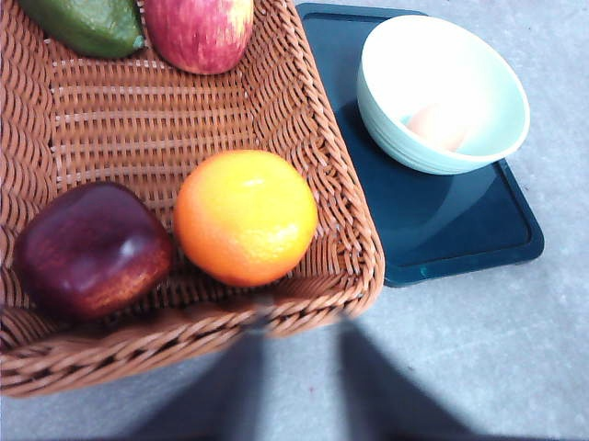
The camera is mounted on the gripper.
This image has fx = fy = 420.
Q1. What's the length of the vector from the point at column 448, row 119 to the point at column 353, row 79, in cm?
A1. Somewhere around 9 cm.

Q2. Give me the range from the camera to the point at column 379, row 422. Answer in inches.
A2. The depth is 3 in.

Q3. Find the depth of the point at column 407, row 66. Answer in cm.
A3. That's 36 cm.

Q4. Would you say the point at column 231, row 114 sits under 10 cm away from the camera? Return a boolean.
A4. False

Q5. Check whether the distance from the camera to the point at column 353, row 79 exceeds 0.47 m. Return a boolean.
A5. False

